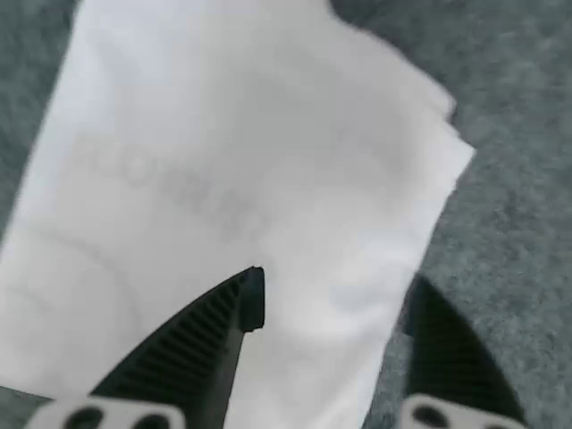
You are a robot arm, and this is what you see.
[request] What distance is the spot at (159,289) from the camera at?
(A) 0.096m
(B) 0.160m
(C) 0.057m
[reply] B
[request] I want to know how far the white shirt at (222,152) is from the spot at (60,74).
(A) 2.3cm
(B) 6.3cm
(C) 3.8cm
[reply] B
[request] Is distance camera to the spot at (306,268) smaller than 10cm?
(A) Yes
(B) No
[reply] B
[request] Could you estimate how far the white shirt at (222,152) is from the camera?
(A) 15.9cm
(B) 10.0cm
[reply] A
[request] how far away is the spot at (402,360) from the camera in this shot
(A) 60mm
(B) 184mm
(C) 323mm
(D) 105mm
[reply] B
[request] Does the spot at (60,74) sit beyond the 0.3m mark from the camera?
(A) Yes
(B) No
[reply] B
